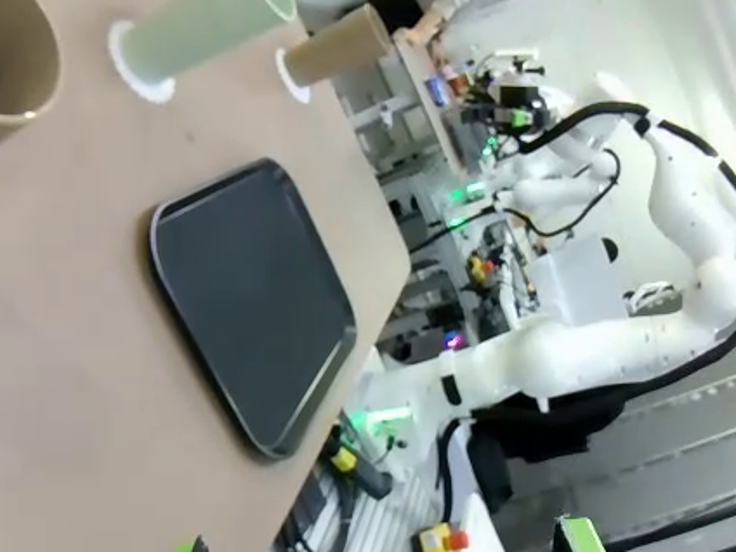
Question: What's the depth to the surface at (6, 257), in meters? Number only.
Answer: 0.368

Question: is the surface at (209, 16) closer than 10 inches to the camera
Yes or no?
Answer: no

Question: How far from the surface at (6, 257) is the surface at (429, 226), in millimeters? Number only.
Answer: 2169

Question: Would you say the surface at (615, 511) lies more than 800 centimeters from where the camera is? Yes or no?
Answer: no

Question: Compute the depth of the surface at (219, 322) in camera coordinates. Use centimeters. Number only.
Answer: 57.3

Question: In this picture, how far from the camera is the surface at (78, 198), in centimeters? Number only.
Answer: 45.2

